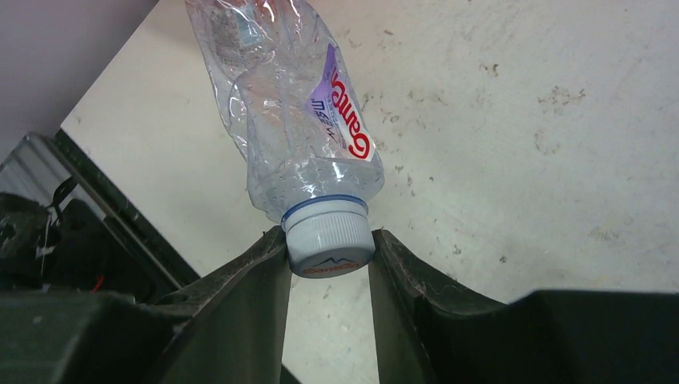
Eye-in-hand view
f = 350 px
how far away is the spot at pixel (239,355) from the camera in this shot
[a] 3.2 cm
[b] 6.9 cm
[b] 6.9 cm
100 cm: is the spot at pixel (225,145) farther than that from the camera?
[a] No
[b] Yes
[a] No
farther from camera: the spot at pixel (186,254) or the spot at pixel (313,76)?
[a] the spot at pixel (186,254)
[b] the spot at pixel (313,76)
[a] the spot at pixel (186,254)
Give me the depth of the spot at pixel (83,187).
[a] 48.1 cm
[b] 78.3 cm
[a] 48.1 cm
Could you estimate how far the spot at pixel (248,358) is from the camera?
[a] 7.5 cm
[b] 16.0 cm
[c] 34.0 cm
[a] 7.5 cm
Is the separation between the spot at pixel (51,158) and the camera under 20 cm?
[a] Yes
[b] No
[b] No
